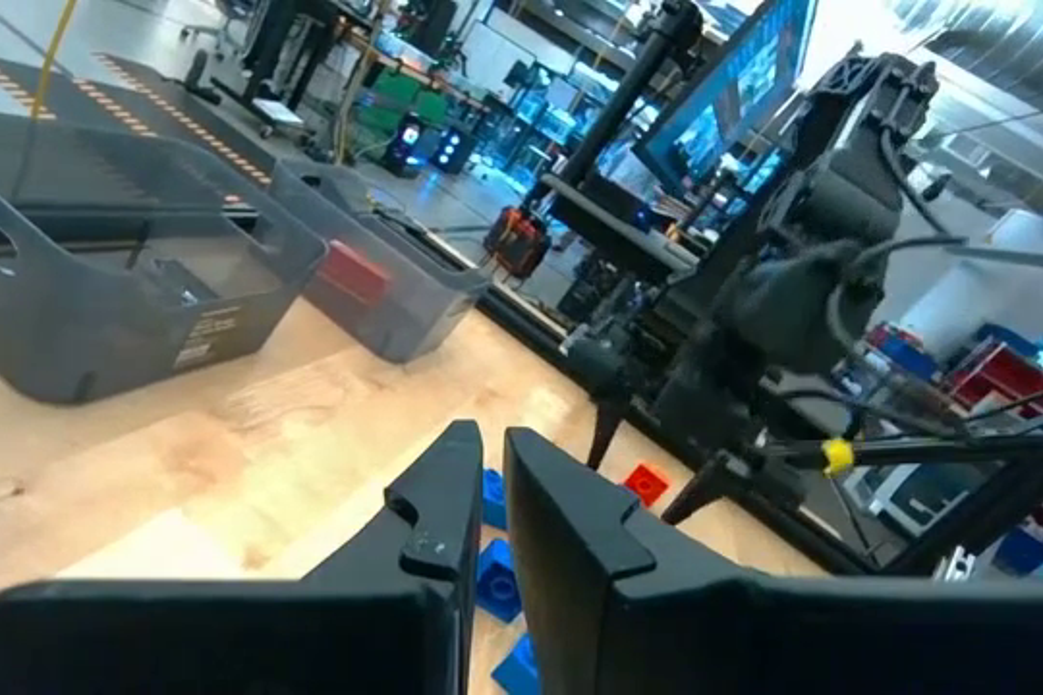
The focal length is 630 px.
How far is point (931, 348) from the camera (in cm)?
368.9
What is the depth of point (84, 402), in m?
0.305
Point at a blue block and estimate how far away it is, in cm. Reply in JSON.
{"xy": [499, 599], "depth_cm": 34.0}
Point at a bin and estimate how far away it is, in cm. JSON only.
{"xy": [101, 248], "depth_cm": 42.2}
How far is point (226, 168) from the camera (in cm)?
44.1
